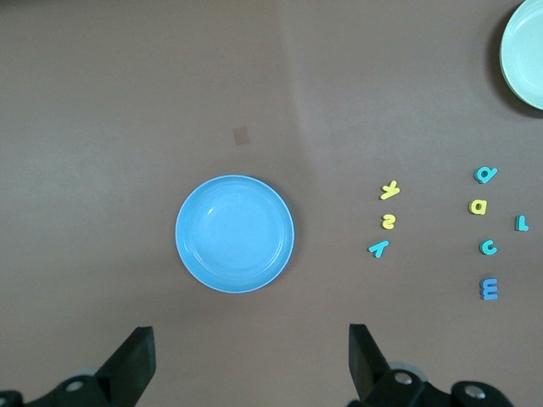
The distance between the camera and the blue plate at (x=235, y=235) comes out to 56.7 cm.
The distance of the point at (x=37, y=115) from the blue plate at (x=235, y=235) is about 40.2 cm.
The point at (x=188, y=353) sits 58.8 cm from the camera.
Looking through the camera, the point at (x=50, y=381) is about 59.9 cm away.
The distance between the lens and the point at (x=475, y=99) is 54.4 cm.
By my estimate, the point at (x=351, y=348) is 14.6 cm from the camera.
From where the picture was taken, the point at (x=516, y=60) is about 52.5 cm away.
